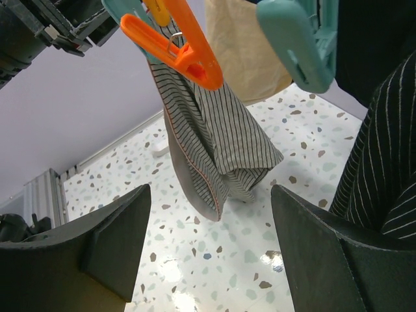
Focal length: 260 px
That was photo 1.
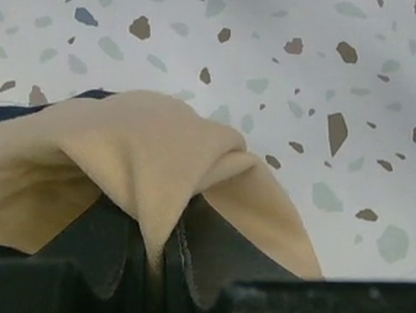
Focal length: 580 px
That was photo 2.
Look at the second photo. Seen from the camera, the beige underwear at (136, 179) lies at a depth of 4in.
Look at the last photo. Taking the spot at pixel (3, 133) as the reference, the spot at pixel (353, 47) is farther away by 11in.
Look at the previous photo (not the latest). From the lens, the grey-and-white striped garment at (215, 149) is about 13in away.
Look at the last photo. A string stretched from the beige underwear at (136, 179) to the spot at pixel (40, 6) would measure 12in.
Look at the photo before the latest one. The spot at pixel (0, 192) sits 31in from the camera.
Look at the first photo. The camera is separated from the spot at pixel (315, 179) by 20in.
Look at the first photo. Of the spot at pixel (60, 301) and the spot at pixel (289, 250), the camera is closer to the spot at pixel (60, 301).
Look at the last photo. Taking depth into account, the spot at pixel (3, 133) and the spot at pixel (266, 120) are 10in apart.
